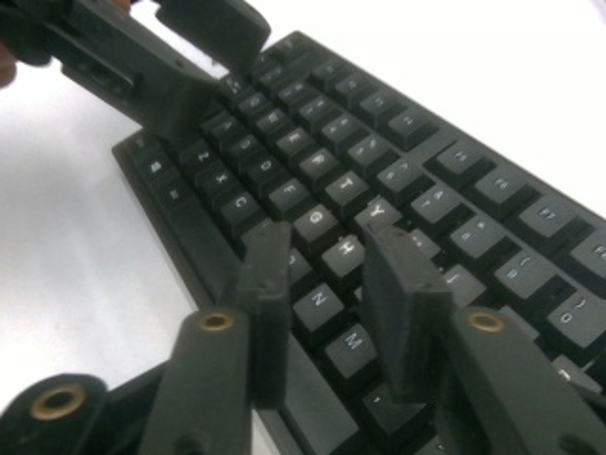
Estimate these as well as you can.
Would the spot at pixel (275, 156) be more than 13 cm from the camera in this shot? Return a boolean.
true

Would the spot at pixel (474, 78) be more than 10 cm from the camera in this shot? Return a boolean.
true

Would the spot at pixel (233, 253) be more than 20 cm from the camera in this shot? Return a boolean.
false

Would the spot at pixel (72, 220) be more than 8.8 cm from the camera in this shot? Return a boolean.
true

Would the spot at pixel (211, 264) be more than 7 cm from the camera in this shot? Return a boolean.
true

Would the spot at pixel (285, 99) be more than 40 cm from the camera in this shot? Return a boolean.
false

